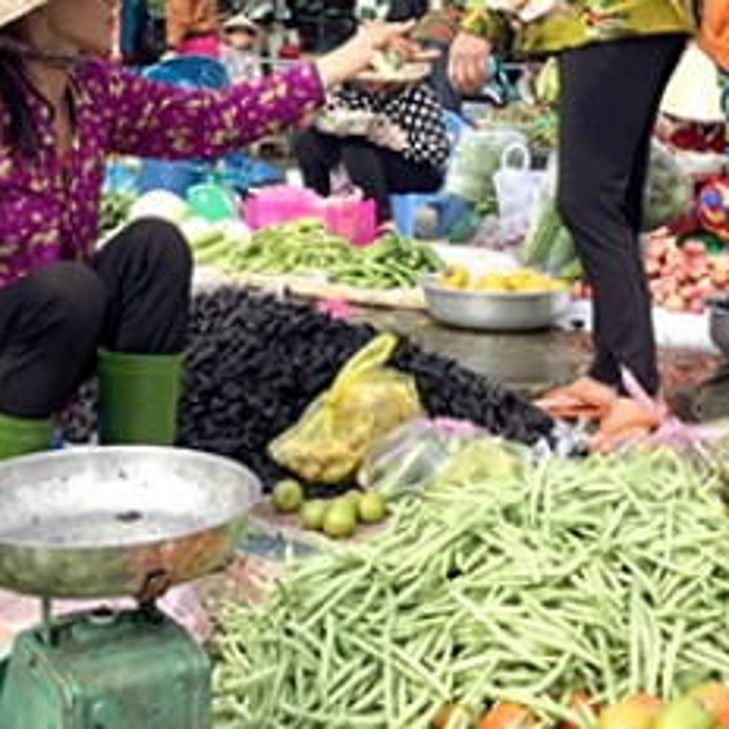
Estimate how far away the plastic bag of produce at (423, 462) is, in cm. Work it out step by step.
Endpoints: (367, 492), (463, 421)
True size ≈ 30.2 cm
Apparent size = √((463 - 367)² + (492 - 421)²) = 119 px
Focal length ≈ 1490 px
Distance from the camera = focal length × true size / apparent size = 1490 × 30.2 / 119 = 378.1 cm
